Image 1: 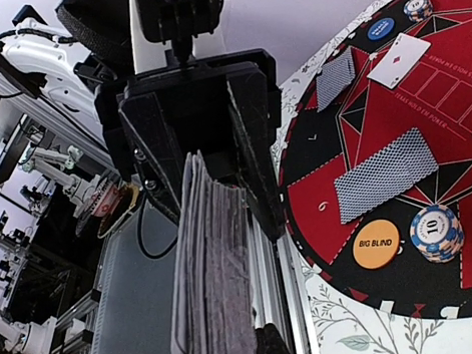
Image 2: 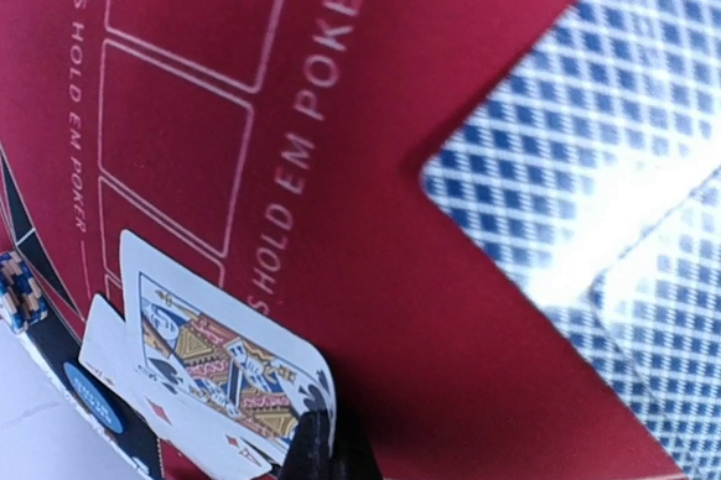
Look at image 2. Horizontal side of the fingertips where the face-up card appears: left
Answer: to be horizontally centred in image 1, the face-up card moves left.
